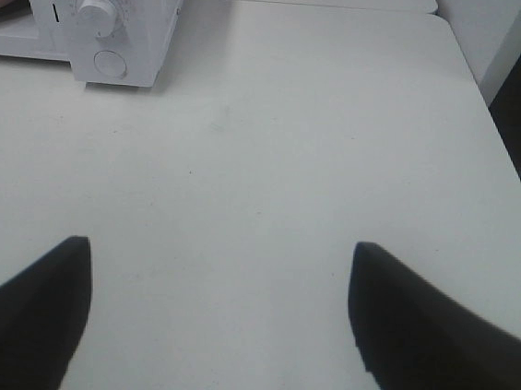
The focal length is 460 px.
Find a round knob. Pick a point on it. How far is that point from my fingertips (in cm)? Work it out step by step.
Where the fingertips would meet: at (226, 271), depth ≈ 12.0 cm
Round knob: at (98, 12), depth ≈ 44.8 cm
Ahead = object depth - fingertip depth = 44.8 - 12.0 = 32.8 cm
Right of the fingertips ≈ -12.4 cm
Down from the fingertips ≈ -16.6 cm
Straight-line distance = √(ahead² + right² + down²) = √(32.8² + (-12.4)² + (-16.6)²) = 38.8 cm
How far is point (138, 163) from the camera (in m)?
0.466
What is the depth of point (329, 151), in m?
0.481
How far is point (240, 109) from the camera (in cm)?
52.4
